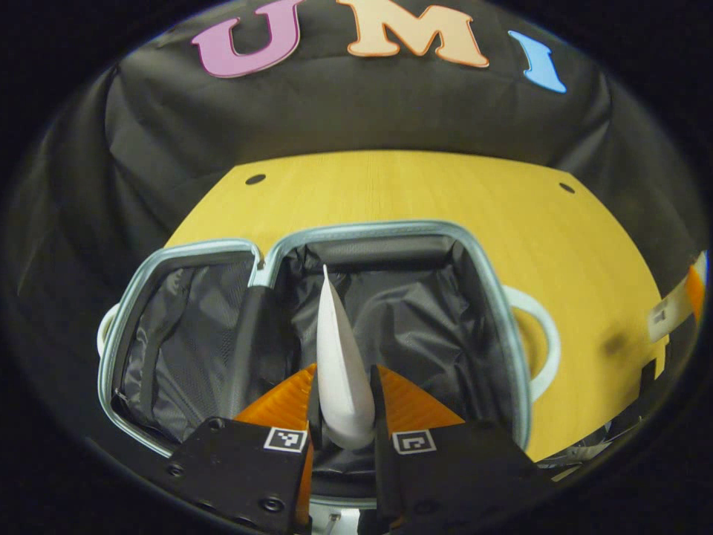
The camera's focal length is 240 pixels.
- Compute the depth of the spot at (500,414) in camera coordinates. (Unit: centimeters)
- 13 cm.
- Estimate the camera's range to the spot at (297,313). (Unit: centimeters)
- Approximately 26 cm.
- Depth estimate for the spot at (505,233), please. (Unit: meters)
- It's 0.33 m away.
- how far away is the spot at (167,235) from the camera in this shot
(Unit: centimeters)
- It's 71 cm away.
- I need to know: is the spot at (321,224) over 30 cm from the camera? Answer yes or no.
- yes
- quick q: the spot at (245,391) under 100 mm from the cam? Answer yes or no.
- no
